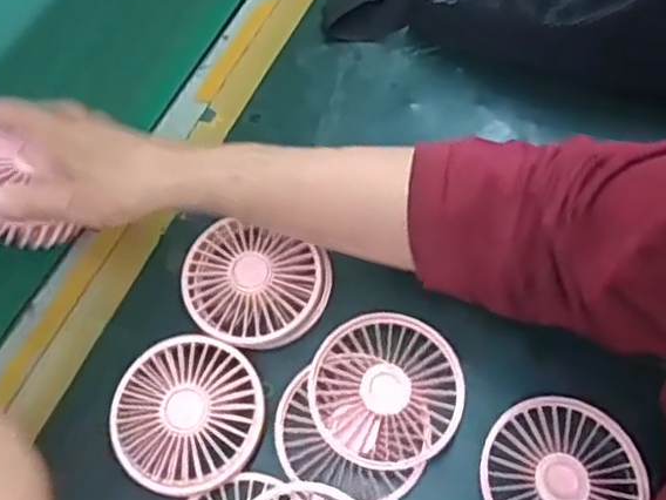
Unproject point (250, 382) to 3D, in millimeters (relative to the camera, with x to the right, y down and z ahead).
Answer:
(-49, 76, 448)

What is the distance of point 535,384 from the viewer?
449 mm

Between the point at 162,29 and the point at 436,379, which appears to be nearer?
the point at 436,379

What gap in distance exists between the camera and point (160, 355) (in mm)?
456

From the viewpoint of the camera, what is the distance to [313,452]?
1.448 ft

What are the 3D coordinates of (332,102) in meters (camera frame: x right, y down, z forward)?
(-0.001, -0.115, 0.556)

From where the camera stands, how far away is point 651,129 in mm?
540

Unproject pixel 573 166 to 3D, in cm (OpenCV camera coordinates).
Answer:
(12.4, -4.5, 37.8)

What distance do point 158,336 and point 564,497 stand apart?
0.260 metres

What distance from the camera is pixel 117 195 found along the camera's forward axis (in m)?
0.419

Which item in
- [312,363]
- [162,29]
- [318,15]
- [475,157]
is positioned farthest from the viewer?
[162,29]

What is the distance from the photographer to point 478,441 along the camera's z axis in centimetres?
43.7

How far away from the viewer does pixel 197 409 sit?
43.8 centimetres

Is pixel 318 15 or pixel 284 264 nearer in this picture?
pixel 284 264

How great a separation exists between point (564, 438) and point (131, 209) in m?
0.281

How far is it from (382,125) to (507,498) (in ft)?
0.870

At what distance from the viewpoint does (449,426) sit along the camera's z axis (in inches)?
17.05

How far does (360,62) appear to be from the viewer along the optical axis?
0.572 meters

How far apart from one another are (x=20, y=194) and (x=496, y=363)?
0.296 m

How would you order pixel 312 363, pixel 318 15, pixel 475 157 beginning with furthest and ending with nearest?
pixel 318 15
pixel 312 363
pixel 475 157

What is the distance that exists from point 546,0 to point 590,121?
9.8cm

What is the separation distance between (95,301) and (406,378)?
0.208 metres
